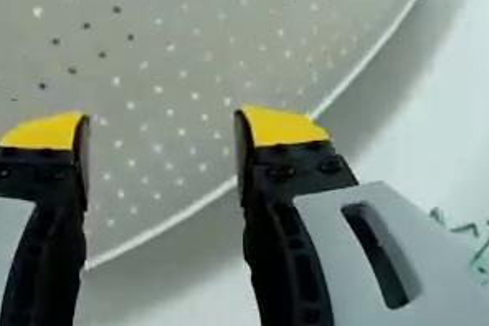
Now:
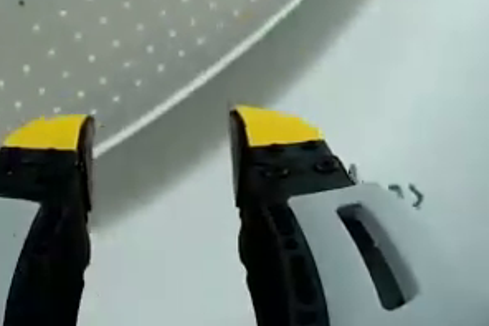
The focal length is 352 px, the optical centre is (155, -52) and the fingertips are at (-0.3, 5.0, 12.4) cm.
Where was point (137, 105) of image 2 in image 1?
[192, 176]
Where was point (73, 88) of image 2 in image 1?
[125, 157]
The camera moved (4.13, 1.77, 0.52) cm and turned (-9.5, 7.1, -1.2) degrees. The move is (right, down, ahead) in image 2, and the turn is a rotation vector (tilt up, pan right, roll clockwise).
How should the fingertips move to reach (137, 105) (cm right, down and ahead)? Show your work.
Match in image 1: (192, 176)
Lens distortion: too large to triangulate
Depth by eye ~ 32.0 cm
Right of the camera ~ -1.7 cm
Down from the camera ~ 15.3 cm
From the fingertips = (right, down, depth) - fingertips = (-1.7, 15.3, 32.0) - (-0.3, 5.0, 12.4) = (-1.4, 10.3, 19.6) cm
Between the fingers? no
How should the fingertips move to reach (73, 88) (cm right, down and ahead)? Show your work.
Match in image 1: (125, 157)
Lens distortion: too large to triangulate
Depth by eye ~ 28.5 cm
Right of the camera ~ -7.1 cm
Down from the camera ~ 12.2 cm
From the fingertips = (right, down, depth) - fingertips = (-7.1, 12.2, 28.5) - (-0.3, 5.0, 12.4) = (-6.8, 7.2, 16.1) cm
Between the fingers? no
